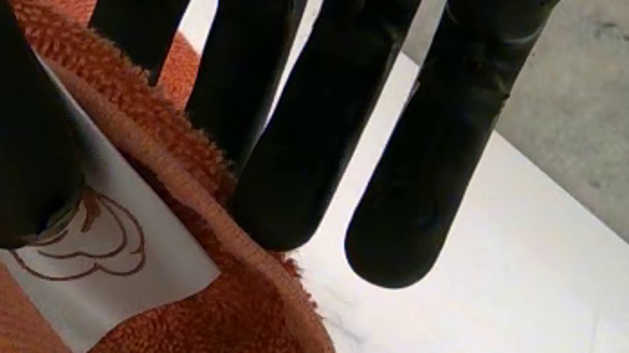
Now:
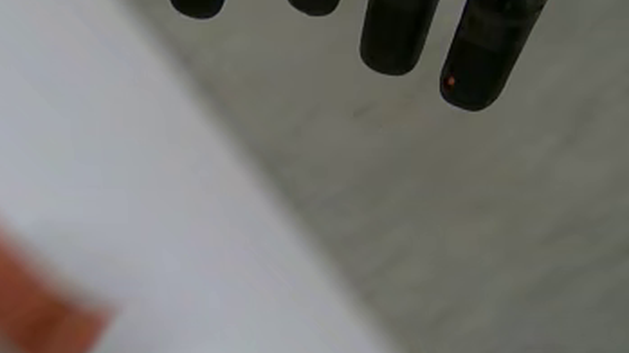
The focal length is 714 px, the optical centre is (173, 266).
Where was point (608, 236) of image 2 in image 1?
out of view
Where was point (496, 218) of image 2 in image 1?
out of view
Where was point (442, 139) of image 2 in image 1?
out of view
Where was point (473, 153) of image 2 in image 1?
out of view
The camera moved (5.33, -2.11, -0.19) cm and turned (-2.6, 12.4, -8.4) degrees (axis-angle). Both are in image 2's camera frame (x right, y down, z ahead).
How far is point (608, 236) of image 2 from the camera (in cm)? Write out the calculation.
In image 1: out of view, so can't triangulate
Estimated depth ~ 54.8 cm
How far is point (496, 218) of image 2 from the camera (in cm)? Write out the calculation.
In image 1: out of view, so can't triangulate
Estimated depth ~ 57.7 cm
